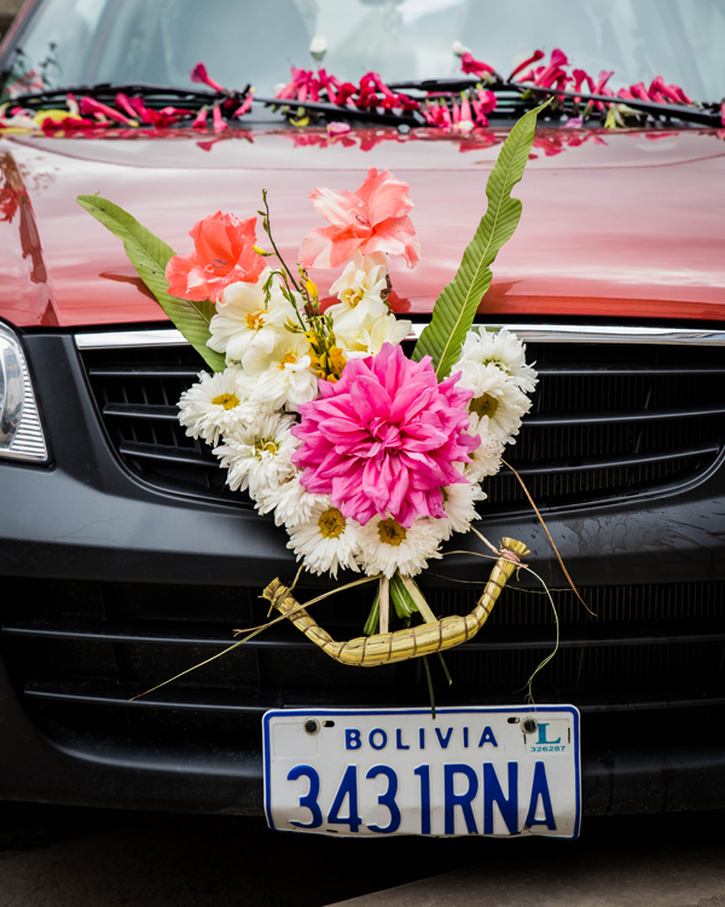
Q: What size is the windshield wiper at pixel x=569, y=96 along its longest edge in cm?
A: 46
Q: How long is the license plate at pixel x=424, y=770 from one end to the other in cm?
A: 32
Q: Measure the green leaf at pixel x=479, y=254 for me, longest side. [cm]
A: 28
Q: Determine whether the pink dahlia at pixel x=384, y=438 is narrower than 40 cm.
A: Yes.
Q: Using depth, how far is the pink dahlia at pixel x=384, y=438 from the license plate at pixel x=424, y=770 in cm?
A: 37
